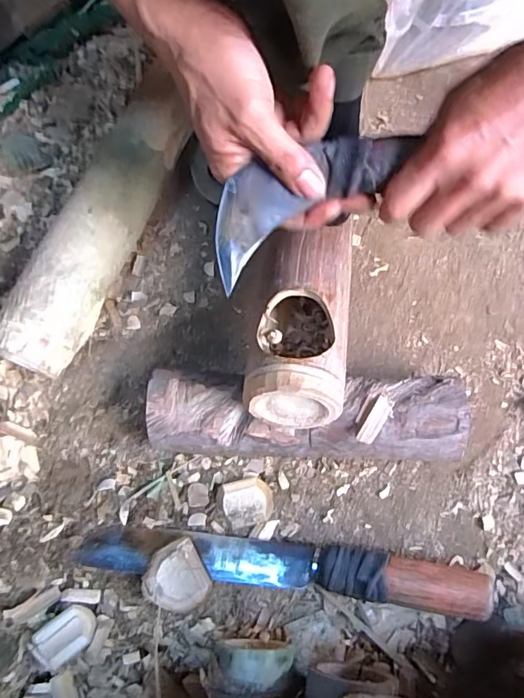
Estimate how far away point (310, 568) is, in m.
0.384
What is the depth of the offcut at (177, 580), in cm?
41.2
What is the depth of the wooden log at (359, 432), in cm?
43.3
